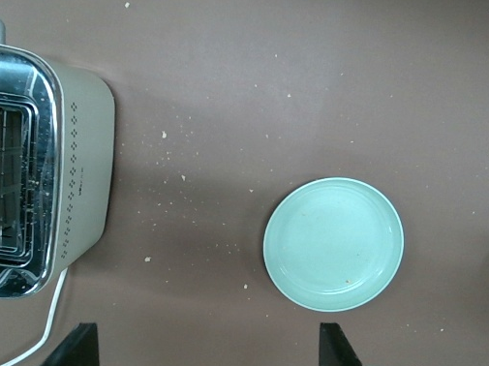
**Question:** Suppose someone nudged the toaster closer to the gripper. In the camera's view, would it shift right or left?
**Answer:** right

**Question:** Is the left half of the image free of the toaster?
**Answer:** no

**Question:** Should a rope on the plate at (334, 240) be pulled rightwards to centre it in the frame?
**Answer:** no

